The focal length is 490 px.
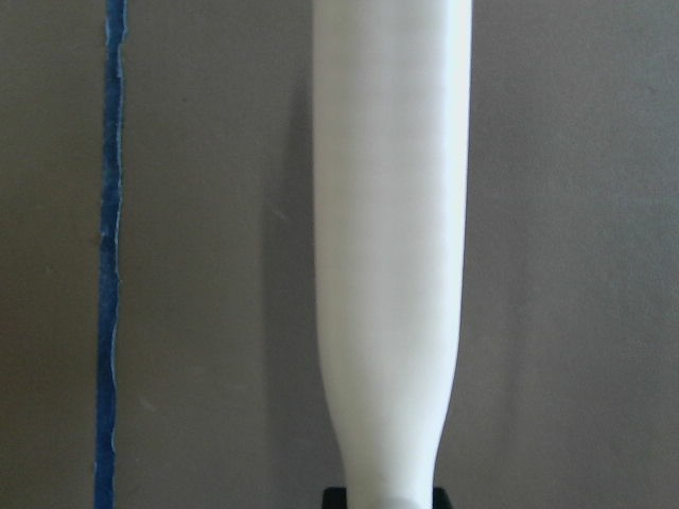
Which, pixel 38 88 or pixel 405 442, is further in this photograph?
pixel 38 88

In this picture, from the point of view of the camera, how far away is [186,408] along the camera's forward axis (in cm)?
23.1

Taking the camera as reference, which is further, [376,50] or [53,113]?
[53,113]

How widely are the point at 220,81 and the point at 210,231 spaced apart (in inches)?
2.65

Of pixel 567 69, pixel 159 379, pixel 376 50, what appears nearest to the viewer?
pixel 376 50

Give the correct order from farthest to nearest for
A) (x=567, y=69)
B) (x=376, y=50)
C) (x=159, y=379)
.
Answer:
(x=159, y=379), (x=567, y=69), (x=376, y=50)

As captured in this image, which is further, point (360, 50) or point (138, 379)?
point (138, 379)

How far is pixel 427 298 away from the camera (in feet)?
0.359

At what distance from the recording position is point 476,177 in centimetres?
21.6

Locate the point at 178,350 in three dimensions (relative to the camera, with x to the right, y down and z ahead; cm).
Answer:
(-7.6, 4.6, 22.9)

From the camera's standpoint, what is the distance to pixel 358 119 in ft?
0.353

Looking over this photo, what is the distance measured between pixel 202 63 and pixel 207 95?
1.5 centimetres

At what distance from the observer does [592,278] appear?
217mm

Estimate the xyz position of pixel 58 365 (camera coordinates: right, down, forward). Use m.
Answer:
(-0.134, 0.053, 0.233)

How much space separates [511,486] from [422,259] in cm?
16.9

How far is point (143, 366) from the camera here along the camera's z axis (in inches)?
9.07

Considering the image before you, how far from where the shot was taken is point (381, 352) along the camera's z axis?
0.108 m

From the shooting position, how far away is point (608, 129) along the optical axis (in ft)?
0.693

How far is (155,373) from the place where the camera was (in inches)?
9.07

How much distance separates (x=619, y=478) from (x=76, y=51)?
31.3 centimetres

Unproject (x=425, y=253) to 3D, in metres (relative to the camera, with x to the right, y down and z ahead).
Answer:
(0.019, 0.000, 0.109)

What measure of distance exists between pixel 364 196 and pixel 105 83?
171mm

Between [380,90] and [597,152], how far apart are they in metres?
0.148
